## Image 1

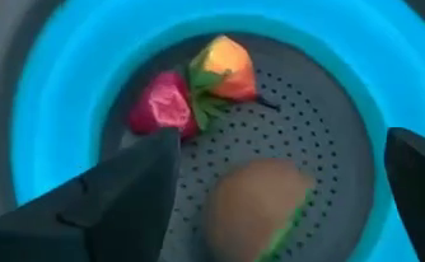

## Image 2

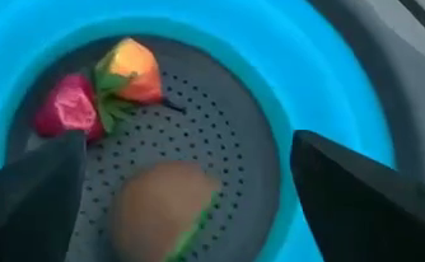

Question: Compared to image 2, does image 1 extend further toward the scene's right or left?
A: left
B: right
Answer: A

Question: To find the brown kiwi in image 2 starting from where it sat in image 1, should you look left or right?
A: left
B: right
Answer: A

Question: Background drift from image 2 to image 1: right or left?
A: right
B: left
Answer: A

